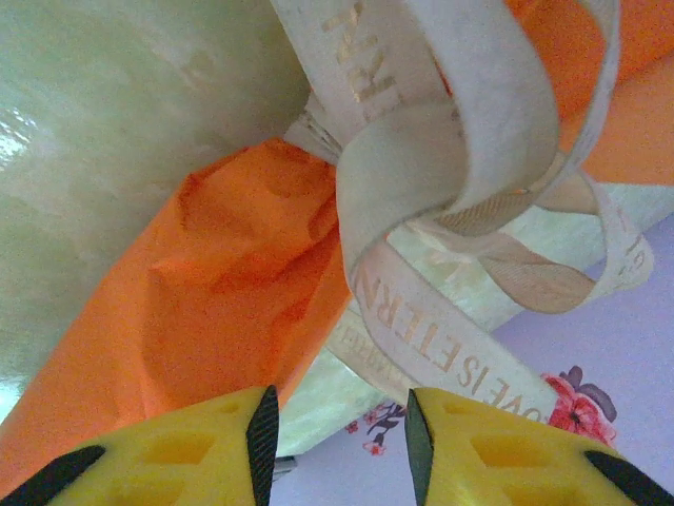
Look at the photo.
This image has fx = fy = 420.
<question>Using depth, how far is the creased orange paper at (233, 274) from the point at (184, 190)?</question>
<answer>about 0.025 m</answer>
<question>What distance is the creased orange paper at (233, 274) from the camera at?</question>
<answer>about 0.100 m</answer>
<question>How far from the point at (54, 161) is the point at (574, 354)?</question>
<answer>about 0.597 m</answer>
<question>Could you estimate how far the point at (54, 161) is from the camera?</question>
<answer>about 0.106 m</answer>
<question>Compute the depth of the point at (633, 246) in camera coordinates.</question>
<answer>about 0.101 m</answer>
<question>Estimate the real-world distance between the point at (633, 246) and the point at (672, 272).</question>
<answer>about 0.556 m</answer>
